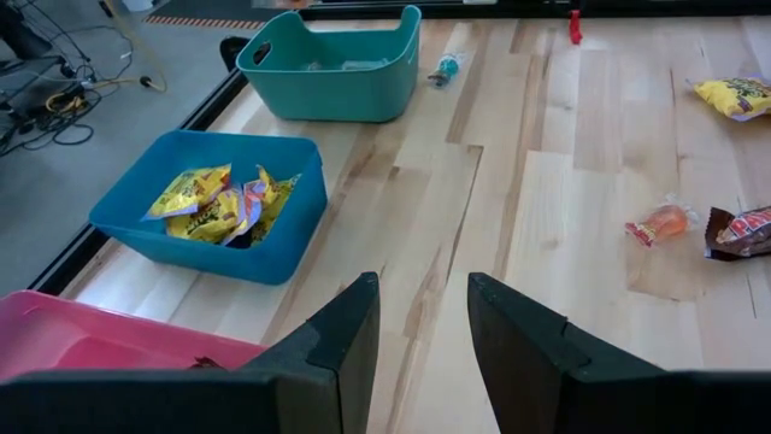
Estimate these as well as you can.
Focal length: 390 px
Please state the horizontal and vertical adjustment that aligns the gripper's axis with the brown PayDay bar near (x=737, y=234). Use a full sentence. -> To line the gripper up with the brown PayDay bar near (x=737, y=234) in its own frame, it should move 24.0 cm to the right and 4.9 cm down.
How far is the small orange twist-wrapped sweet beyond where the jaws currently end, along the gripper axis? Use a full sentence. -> Depth-wise, along the approach, the small orange twist-wrapped sweet lies in front of the fingers by 20.0 cm.
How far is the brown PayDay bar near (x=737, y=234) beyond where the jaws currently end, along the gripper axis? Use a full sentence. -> Depth-wise, along the approach, the brown PayDay bar near (x=737, y=234) lies in front of the fingers by 16.2 cm.
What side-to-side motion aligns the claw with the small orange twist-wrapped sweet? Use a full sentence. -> To line the gripper up with the small orange twist-wrapped sweet, it needs to move 21.9 cm to the right.
